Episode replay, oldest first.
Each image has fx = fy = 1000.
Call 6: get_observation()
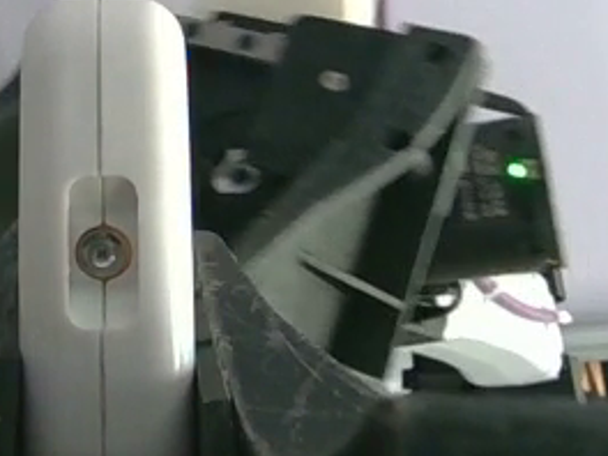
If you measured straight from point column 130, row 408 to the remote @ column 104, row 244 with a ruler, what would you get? approximately 1.5 cm
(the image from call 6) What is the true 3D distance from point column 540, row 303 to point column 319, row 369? approximately 53.0 cm
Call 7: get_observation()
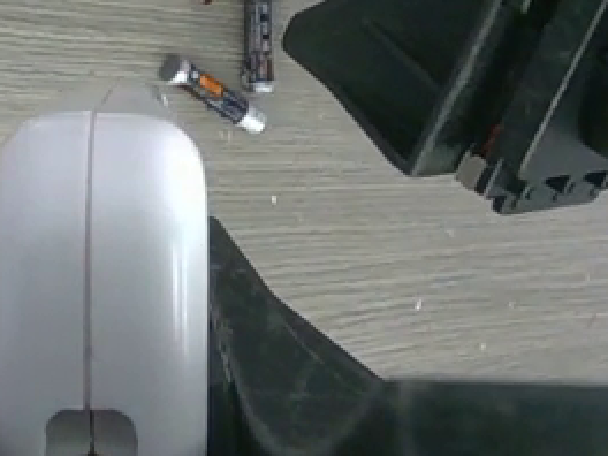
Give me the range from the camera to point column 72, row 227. approximately 7.2 cm
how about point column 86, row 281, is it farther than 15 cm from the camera no
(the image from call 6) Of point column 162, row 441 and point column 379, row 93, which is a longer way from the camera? point column 379, row 93
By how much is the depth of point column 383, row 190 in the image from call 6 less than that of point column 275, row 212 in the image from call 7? 9.0 cm
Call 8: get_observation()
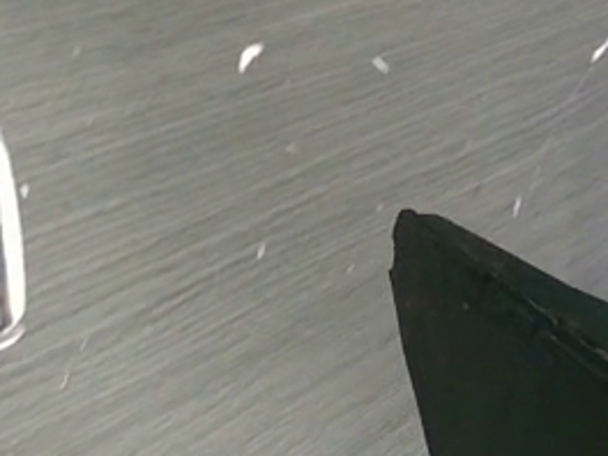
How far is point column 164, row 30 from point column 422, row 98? approximately 13.0 cm
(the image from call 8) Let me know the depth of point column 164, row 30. approximately 26.1 cm
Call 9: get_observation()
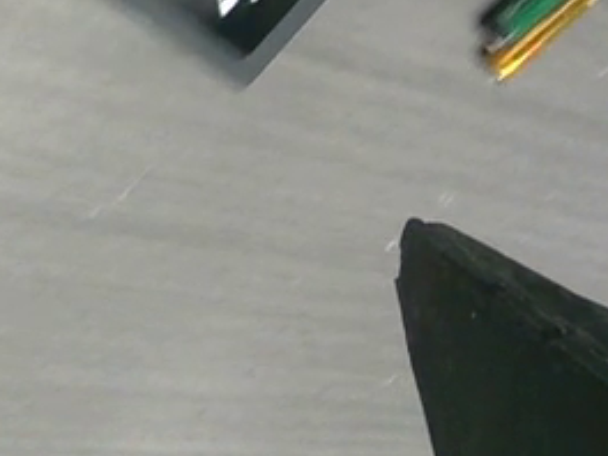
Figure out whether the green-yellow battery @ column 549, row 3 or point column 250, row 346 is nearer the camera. the green-yellow battery @ column 549, row 3
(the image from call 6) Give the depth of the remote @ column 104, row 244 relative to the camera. approximately 9.5 cm
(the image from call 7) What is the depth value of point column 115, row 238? approximately 7.2 cm
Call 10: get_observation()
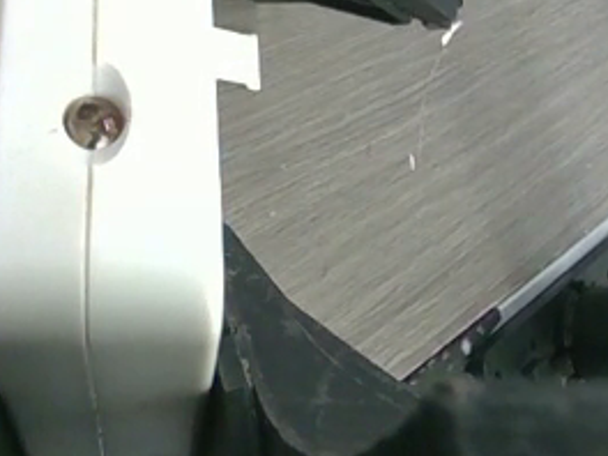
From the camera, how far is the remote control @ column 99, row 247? approximately 8.2 cm
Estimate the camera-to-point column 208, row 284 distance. approximately 8.4 cm
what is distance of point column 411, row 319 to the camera approximately 53.8 cm
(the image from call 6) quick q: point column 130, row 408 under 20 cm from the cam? yes
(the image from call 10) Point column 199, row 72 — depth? approximately 8.7 cm
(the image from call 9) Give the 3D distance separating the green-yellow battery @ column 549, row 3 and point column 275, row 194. approximately 9.3 cm
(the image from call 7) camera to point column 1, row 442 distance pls approximately 7.0 cm
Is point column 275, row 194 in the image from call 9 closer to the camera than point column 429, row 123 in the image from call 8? yes
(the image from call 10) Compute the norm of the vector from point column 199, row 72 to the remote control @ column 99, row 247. approximately 1.8 cm
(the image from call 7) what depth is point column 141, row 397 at approximately 7.2 cm
